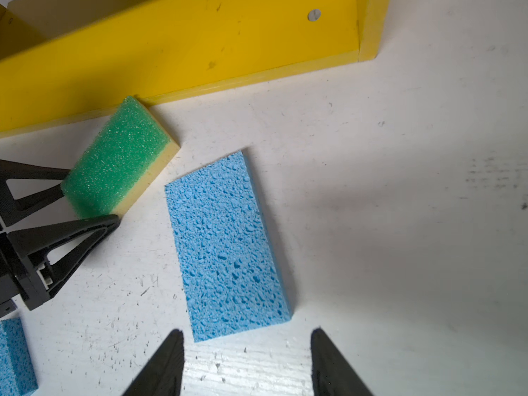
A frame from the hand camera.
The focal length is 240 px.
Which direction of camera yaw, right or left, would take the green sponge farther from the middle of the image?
right
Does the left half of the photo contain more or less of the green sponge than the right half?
more
